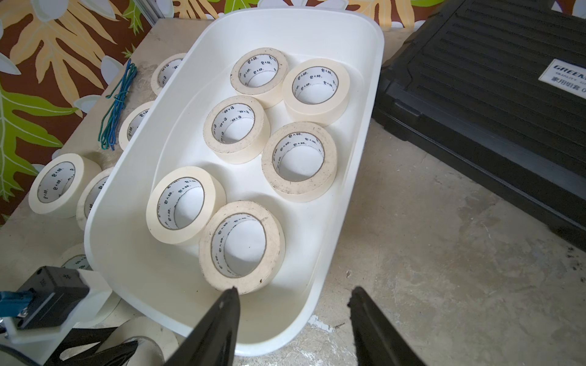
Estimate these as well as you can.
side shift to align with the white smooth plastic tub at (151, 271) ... left: 197 mm
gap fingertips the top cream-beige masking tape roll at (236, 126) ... 359 mm
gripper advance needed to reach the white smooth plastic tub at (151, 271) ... 141 mm
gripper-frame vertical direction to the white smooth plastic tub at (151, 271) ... down
